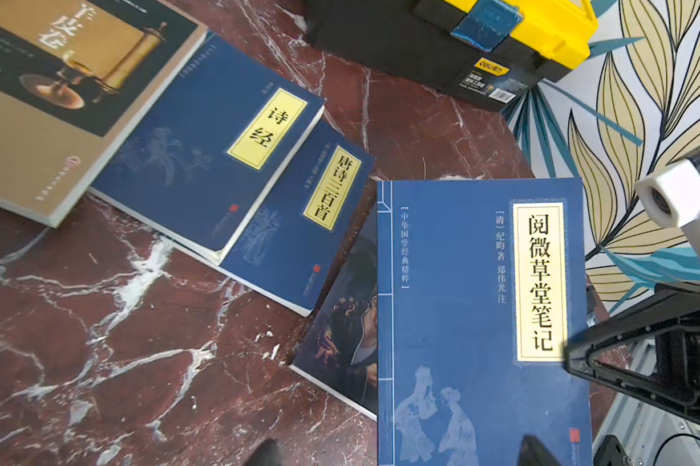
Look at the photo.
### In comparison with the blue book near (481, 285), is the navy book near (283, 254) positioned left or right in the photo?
left

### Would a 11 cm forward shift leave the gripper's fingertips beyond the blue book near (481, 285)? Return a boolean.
false

